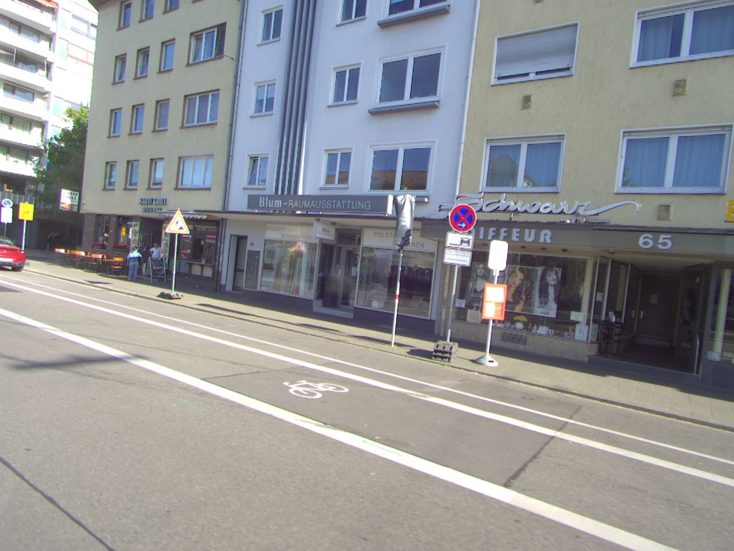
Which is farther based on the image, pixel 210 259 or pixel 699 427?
pixel 210 259

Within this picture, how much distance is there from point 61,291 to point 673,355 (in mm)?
19103

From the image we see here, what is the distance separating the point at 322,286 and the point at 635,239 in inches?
418

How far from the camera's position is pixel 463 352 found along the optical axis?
35.5 ft

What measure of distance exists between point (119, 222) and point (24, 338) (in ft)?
62.9

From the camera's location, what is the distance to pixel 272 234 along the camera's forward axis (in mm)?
17444

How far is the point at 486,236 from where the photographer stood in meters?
11.0

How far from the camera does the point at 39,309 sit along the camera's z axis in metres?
10.6

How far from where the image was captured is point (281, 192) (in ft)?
55.8

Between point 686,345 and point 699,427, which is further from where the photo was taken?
point 686,345

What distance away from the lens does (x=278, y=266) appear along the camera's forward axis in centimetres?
1763

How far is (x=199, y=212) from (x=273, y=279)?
3.66 m

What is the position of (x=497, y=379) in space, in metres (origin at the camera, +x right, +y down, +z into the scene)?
(2.49, 1.91, 8.47)

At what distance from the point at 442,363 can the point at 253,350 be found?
150 inches

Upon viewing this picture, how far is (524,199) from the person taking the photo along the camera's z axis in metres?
12.0

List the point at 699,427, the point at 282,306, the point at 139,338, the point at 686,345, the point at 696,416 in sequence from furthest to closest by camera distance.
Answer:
the point at 282,306 → the point at 686,345 → the point at 139,338 → the point at 696,416 → the point at 699,427

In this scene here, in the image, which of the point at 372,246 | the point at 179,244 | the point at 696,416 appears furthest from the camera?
the point at 179,244

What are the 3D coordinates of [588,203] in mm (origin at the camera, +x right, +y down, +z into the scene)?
(4861, -1521, 9706)

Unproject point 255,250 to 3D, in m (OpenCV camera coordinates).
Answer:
(-4.32, -0.91, 17.97)

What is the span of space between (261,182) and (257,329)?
28.0 feet

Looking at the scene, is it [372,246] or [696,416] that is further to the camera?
[372,246]

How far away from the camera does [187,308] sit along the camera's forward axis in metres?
14.5

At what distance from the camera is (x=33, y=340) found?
7.23m
